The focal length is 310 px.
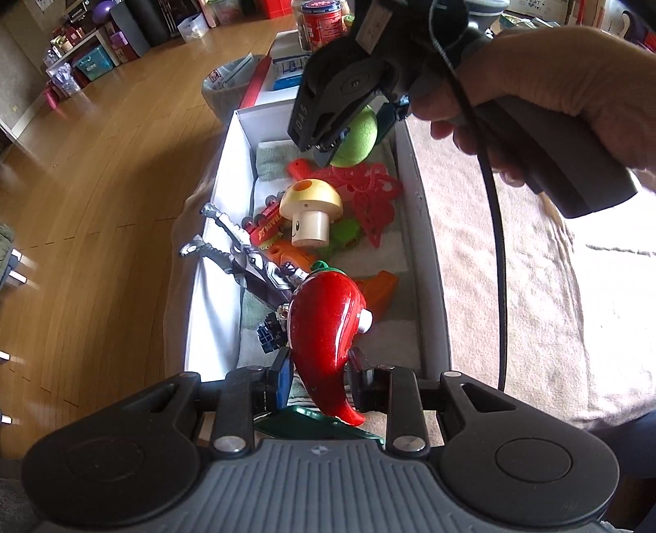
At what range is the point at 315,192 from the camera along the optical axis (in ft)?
0.94

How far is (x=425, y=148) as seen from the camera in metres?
0.40

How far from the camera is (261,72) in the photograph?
0.56 meters

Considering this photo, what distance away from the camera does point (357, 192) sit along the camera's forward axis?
324 mm

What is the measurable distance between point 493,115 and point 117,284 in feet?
3.33

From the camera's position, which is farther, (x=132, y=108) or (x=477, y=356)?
(x=132, y=108)

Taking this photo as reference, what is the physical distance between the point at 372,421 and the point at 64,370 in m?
1.05

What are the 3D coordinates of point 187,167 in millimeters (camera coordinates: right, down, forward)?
(-466, -412, 941)

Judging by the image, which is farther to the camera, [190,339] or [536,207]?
[536,207]

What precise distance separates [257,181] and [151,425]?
0.38 metres

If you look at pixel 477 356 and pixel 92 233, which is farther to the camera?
pixel 92 233

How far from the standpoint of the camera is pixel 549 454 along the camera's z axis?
46 mm

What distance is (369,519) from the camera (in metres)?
0.04

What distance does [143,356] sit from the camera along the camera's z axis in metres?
0.71

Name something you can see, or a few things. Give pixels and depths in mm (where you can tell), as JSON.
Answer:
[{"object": "glossy red chili toy", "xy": [326, 324], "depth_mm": 129}, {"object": "white box", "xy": [427, 263]}, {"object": "black cable", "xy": [497, 230]}]

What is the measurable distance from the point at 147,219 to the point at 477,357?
99.5 centimetres

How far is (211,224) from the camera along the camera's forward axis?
27.0 cm

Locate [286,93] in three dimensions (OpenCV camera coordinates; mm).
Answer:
(-67, -376, 512)
